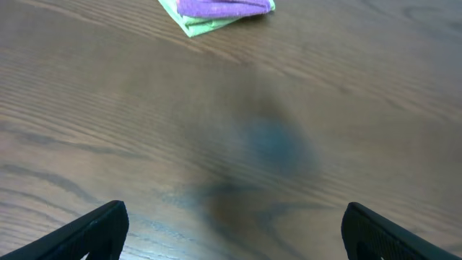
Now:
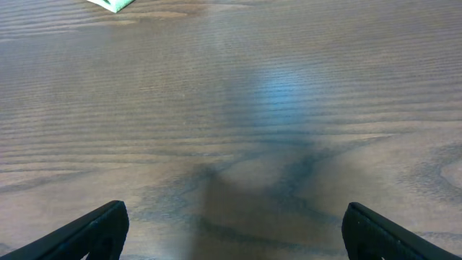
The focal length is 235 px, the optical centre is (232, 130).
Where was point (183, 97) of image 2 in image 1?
[220, 128]
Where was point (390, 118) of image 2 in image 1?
[344, 197]
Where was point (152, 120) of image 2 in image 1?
[194, 137]
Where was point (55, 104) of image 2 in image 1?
[128, 95]
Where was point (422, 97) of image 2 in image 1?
[370, 191]
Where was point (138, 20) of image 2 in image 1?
[204, 51]
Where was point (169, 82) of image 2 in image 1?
[213, 113]
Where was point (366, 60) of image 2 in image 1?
[347, 151]
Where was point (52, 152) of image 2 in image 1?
[119, 131]
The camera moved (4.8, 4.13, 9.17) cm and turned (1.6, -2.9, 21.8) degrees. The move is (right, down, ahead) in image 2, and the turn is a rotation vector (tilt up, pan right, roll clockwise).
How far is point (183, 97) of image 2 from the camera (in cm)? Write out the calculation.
Match in image 1: (220, 128)
Lens distortion: small
Corrected for the turn = (220, 128) rotated by (-1.6, 2.9, -21.8) degrees = (233, 137)
Parallax in x = 233 - 183 = 50 px
Pixels from centre = 233 - 232 = 1 px
Depth = (focal length * move right - pixels from centre * move ahead) / parallax = (235 * 4.8 - 1 * 9.17) / 50 = (1128 - 9.17) / 50 = 1118.83 / 50 = 22.4 cm
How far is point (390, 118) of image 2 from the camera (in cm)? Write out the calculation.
Match in image 1: (344, 197)
Lens distortion: small
Corrected for the turn = (344, 197) rotated by (-1.6, 2.9, -21.8) degrees = (378, 156)
Parallax in y = 156 - 118 = 38 px
Pixels from centre = 156 - 130 = 26 px
Depth = (focal length * move down - pixels from centre * move ahead) / parallax = (235 * 4.13 - 26 * 9.17) / 38 = (970.55 - 238.42) / 38 = 732.13 / 38 = 19.3 cm
